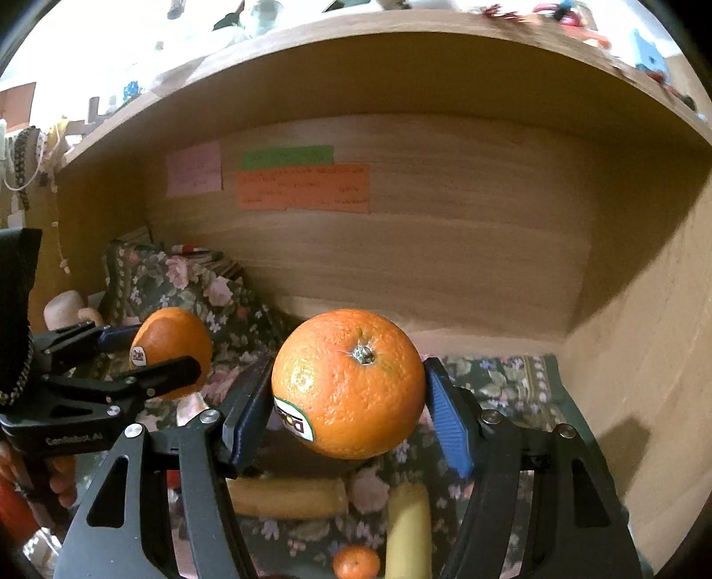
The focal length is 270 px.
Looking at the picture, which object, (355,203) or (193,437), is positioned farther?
(355,203)

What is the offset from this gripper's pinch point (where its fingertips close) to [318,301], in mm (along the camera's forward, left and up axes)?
(289, 47, 27)

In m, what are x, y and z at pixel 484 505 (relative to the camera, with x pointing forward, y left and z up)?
(0.042, -0.030, -0.046)

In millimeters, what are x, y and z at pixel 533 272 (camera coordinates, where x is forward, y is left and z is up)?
(304, -245, 30)

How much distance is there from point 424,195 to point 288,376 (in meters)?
0.289

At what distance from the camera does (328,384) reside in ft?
0.285

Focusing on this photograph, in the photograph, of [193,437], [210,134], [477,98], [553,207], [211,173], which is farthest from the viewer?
[211,173]

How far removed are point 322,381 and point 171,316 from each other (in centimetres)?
13.0

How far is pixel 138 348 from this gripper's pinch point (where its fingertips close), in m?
0.135

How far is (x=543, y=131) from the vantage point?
0.739 ft

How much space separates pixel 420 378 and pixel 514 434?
0.044 meters

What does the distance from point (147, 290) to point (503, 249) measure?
19.61 inches

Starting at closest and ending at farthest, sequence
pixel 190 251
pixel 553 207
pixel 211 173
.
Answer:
pixel 553 207 < pixel 211 173 < pixel 190 251

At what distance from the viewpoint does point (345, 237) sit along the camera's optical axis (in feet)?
1.195

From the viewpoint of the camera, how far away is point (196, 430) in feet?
0.213

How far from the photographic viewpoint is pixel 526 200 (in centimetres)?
27.1

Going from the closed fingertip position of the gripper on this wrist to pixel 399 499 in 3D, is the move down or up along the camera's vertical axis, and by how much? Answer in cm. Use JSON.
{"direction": "down", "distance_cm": 12.6}

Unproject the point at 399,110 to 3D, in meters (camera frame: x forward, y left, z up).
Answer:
(0.262, -0.058, 0.213)

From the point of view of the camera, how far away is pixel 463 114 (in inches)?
9.73

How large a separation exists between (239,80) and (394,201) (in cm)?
23.3

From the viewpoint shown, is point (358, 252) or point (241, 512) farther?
point (358, 252)

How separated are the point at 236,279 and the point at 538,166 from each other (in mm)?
465

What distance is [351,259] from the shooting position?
14.76 inches

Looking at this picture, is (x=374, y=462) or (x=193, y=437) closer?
(x=193, y=437)

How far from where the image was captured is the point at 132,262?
1.046 ft

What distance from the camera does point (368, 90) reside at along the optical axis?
0.199m

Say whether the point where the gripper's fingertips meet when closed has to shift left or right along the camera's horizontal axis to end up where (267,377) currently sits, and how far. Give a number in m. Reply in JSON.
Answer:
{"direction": "left", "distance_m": 0.033}
